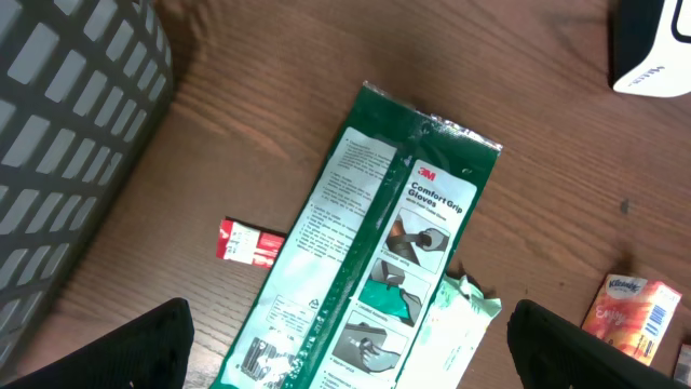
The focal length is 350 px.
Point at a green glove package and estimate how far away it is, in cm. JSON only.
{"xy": [329, 335], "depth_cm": 28.3}
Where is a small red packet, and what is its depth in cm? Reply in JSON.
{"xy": [251, 243], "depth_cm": 30.4}
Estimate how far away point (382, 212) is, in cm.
30.0
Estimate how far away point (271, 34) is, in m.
0.334
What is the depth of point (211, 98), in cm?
32.0
